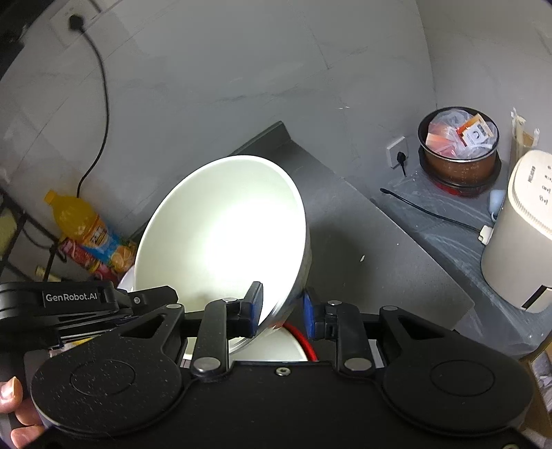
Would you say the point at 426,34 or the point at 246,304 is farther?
the point at 426,34

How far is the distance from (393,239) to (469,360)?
0.927 feet

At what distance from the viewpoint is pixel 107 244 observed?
430 millimetres

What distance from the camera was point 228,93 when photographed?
0.451 meters

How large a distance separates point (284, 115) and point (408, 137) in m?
0.459

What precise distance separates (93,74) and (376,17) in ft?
2.107

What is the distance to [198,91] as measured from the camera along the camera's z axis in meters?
0.422

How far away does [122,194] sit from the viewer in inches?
18.56

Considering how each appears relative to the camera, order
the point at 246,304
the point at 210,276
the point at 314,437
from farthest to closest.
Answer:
the point at 210,276 > the point at 246,304 > the point at 314,437

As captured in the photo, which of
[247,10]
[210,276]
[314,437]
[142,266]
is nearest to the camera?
[314,437]

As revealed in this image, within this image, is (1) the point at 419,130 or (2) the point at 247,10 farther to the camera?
(1) the point at 419,130

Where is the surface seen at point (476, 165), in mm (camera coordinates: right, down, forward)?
(441, -143, 449)

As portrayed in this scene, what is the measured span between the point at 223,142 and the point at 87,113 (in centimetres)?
29.9

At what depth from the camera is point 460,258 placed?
46.7cm

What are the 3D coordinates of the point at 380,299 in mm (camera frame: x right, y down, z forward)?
(113, 84, 276)

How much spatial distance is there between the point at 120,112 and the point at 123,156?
9.1 centimetres

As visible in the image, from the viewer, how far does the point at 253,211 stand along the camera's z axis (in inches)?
7.58

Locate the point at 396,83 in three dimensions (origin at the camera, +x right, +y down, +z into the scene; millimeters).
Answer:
(320, -410, 592)

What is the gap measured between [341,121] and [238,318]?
2.017 feet

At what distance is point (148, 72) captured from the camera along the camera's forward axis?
35.4 centimetres

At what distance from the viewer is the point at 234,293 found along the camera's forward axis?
19.0cm

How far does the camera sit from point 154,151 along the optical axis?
454 millimetres

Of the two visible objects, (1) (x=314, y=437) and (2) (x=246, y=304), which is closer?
(1) (x=314, y=437)
